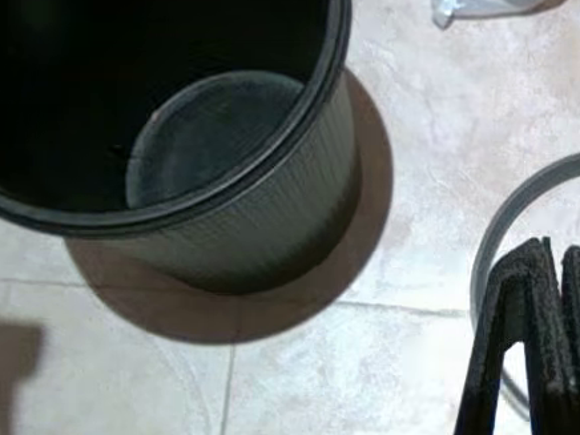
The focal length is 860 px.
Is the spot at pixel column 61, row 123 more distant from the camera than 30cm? Yes.
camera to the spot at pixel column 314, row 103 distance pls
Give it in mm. Its depth is about 469mm.
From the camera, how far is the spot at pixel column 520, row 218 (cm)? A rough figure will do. About 70cm from the camera.
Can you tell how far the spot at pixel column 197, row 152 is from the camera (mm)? Maybe 767mm.
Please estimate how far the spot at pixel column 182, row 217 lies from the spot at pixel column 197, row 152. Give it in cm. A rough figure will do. It's about 31cm.
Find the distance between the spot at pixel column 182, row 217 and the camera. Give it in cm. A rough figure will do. Somewhere near 46cm.
